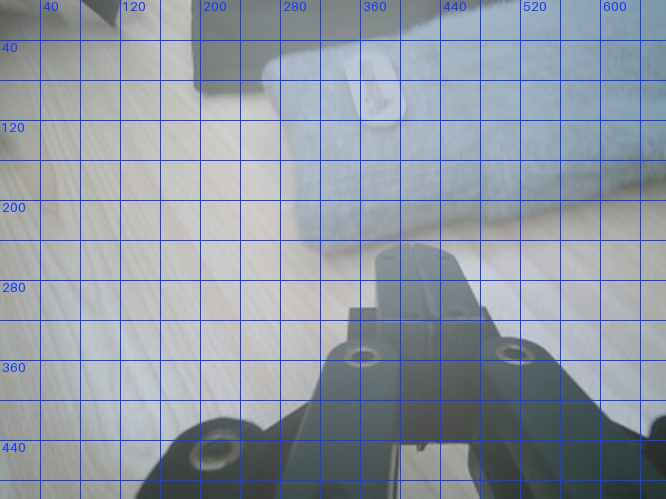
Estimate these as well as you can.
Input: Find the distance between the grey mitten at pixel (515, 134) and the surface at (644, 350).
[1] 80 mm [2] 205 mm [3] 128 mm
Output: [1]
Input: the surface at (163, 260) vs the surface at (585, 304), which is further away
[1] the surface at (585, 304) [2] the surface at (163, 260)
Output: [2]
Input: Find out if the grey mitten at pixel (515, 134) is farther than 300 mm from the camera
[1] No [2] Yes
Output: [1]
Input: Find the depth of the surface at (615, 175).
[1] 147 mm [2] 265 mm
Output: [1]
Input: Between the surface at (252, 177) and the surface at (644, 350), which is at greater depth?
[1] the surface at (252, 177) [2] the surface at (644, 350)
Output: [1]
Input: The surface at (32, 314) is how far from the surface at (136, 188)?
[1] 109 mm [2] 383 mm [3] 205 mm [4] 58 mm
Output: [4]
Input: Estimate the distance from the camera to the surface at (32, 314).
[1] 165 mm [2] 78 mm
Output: [1]
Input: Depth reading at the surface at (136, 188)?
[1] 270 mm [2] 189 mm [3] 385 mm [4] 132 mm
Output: [2]
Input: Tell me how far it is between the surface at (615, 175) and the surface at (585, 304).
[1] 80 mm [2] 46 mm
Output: [2]
